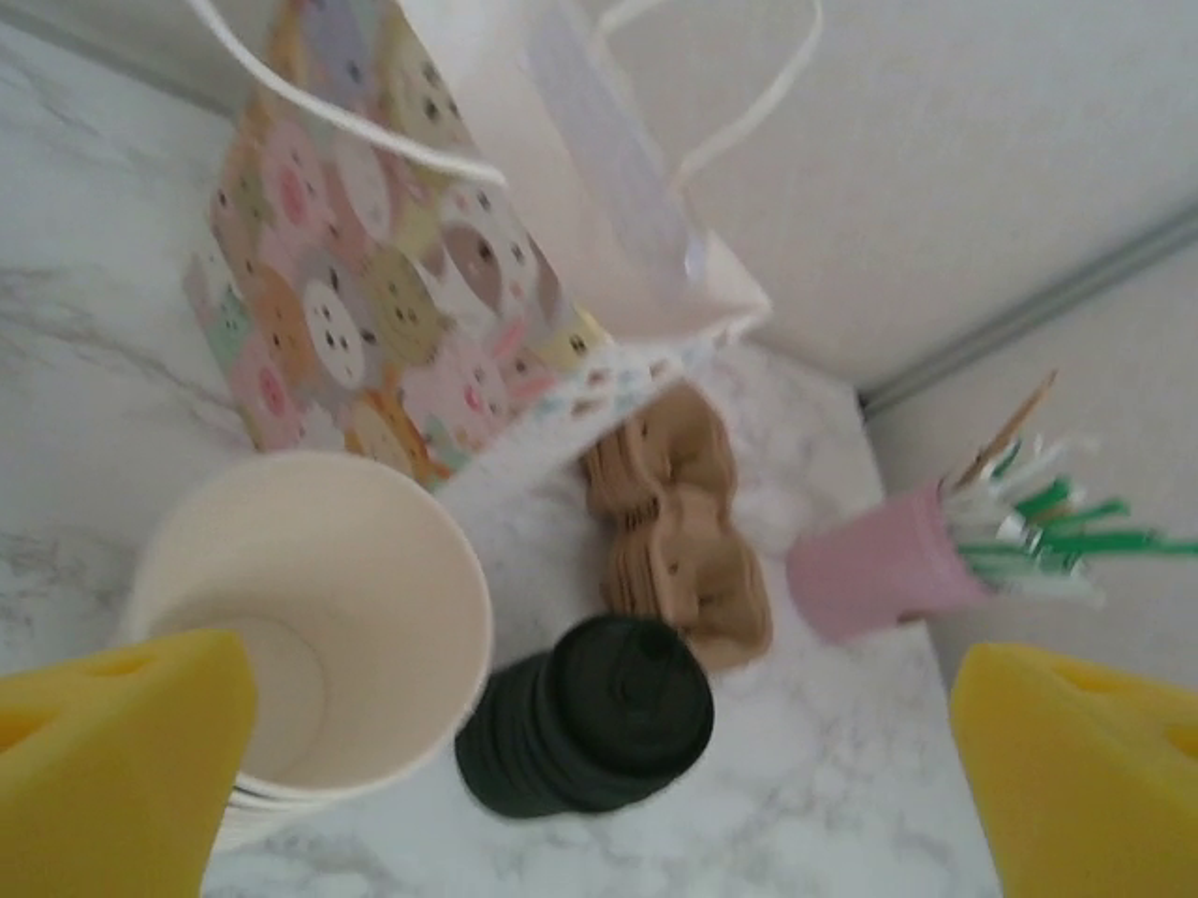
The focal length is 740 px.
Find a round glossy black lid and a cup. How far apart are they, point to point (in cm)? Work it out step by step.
Round glossy black lid: pixel (629, 683), depth ≈ 35.2 cm
Cup: pixel (584, 728), depth ≈ 33.5 cm
Difference in the image plane ≈ 2.6 cm
Depth difference = 35.2 - 33.5 = 1.7 cm
Total distance = √(difference in the image plane² + depth difference²) = √(2.6² + 1.7²) = 3.1 cm
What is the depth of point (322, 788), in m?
0.173
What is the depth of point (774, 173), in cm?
64.5
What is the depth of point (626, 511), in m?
0.517
